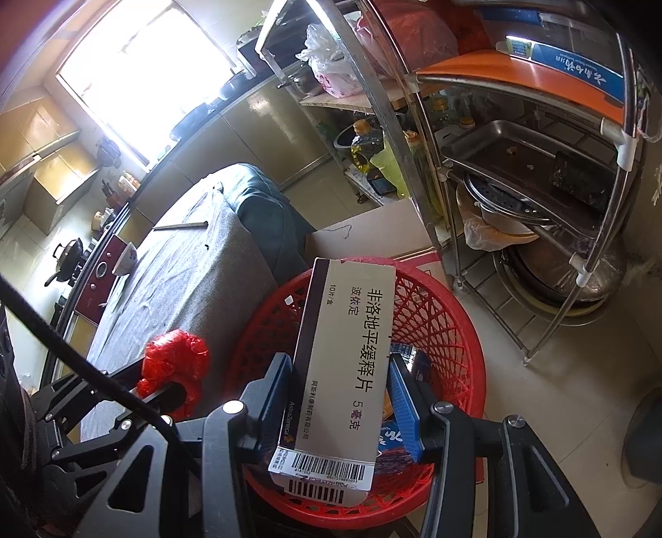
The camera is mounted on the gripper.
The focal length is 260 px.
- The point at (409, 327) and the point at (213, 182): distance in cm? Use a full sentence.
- A straight line from the point at (409, 327) to the point at (213, 182) would be 53.8 cm long.
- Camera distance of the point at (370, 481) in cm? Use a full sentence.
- Seen from the camera, the point at (370, 481) lies at a depth of 8.3 cm.
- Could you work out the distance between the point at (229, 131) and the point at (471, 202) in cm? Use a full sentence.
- The Euclidean distance from the point at (229, 131) to the point at (471, 202) measures 142.7 cm.
